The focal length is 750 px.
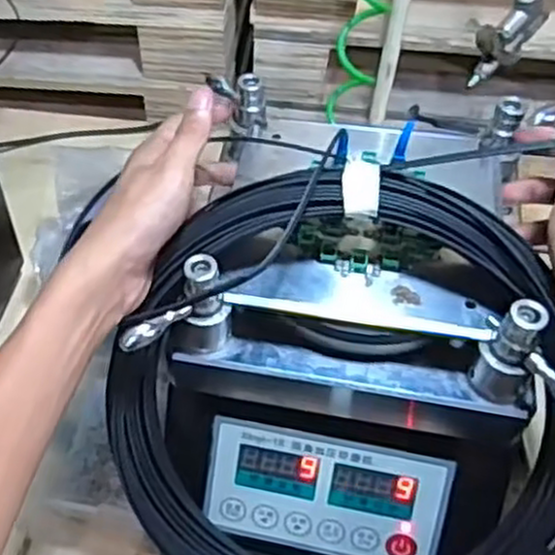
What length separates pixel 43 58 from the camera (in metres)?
1.081

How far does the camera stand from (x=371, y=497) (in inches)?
20.07

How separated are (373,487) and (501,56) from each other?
1.278 ft

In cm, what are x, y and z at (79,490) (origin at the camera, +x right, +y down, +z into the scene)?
(-17.4, 18.6, 64.6)

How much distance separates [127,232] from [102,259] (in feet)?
0.072

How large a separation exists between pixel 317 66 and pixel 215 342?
0.627m

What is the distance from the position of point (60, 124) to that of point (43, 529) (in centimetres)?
53.4

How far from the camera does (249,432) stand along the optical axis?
0.508 m

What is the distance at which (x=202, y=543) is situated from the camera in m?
0.491

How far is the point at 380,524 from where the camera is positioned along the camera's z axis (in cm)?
51.5

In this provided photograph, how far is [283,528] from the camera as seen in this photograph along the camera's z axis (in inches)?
20.56

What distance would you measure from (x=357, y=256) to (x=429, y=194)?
0.187ft

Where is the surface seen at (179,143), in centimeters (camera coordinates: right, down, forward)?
(-6.0, -8.1, 45.0)

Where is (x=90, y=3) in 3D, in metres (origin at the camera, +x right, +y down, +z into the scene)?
(-0.256, -0.376, 0.998)

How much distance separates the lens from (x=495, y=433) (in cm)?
51.7

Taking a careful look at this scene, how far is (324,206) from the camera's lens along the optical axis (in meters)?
0.439

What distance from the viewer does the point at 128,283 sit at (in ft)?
1.380
